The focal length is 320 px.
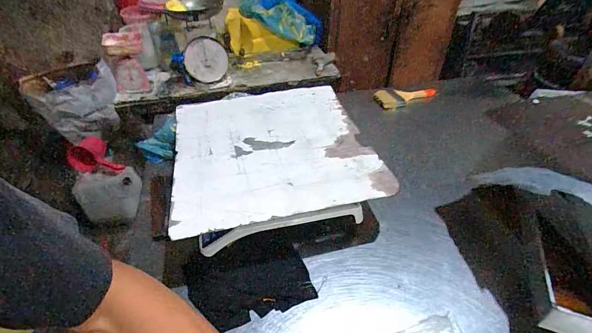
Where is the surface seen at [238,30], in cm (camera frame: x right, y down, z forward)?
(-28.7, -68.3, 161.7)

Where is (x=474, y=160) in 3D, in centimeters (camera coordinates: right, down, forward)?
(40.6, -1.4, 73.5)

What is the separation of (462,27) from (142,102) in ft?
5.21

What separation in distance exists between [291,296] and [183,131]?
438mm

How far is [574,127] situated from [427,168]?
0.30 meters

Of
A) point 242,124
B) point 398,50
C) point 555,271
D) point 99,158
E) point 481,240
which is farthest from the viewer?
point 99,158

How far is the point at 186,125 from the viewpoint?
30.09 inches

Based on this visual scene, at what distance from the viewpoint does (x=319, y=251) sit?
0.65 m

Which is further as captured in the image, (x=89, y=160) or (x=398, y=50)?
(x=89, y=160)

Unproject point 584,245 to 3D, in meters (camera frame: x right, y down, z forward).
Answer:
(0.416, 0.114, 0.466)

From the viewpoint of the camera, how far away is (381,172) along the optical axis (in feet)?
2.06

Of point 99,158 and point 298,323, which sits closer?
point 298,323

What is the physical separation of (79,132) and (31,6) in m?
0.77

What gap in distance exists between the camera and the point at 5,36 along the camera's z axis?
1.76 m

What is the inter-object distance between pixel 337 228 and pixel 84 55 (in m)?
1.86

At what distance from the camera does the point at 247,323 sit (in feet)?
1.77

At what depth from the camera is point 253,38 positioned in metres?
1.61

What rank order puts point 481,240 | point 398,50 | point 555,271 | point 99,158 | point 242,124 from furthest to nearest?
point 99,158, point 398,50, point 242,124, point 481,240, point 555,271

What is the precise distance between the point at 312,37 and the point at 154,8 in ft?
2.39

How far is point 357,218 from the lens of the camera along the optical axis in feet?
2.12

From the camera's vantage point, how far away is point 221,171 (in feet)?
2.15

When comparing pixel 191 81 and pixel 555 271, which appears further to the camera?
pixel 191 81

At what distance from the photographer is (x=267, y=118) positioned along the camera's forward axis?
796 millimetres
